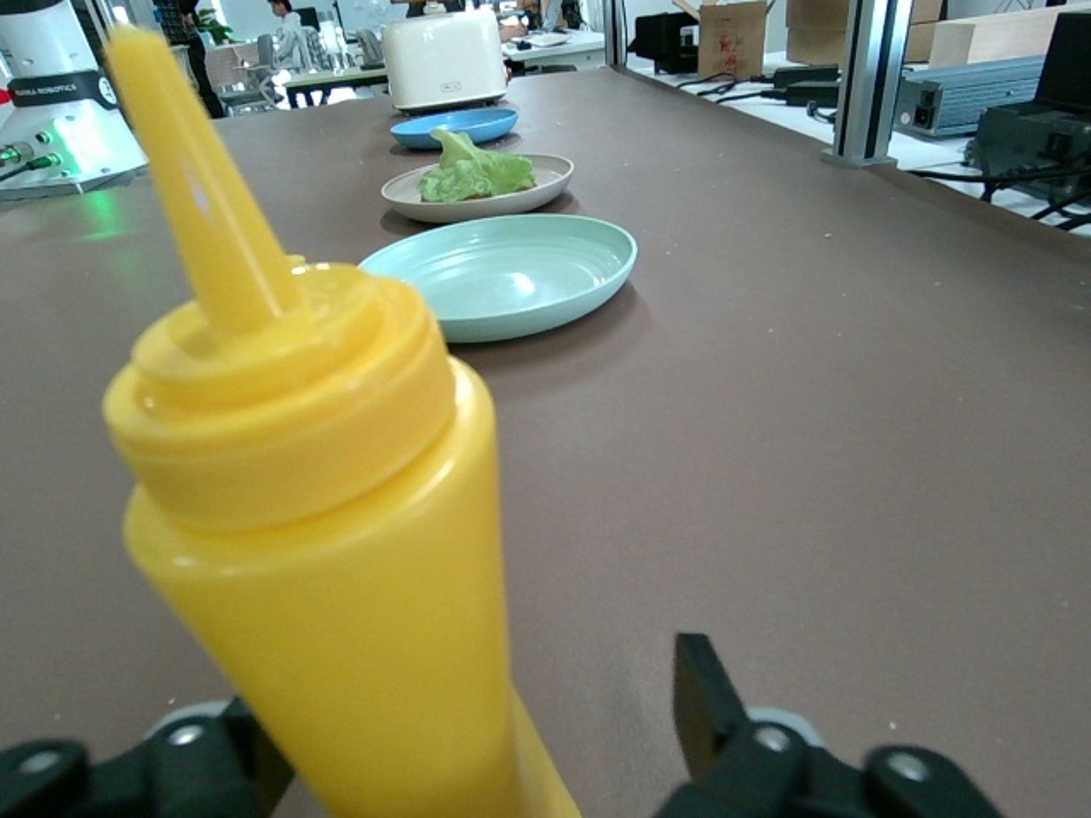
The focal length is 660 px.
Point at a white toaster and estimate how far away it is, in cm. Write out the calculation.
Pixel: (445, 58)
Edge pixels: (387, 69), (500, 51)
Apparent size = √((500 − 387)² + (69 − 51)²) = 114 px
Physical size ≈ 22.5 cm
Distance from the camera = focal length × physical size / apparent size = 660 × 22.5 / 114 = 130.3 cm
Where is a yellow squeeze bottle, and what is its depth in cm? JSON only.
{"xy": [304, 438], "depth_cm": 6.0}
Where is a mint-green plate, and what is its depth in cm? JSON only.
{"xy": [505, 276], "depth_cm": 48.2}
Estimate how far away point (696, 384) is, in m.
0.344
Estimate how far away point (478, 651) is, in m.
0.084
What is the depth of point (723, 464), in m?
0.285
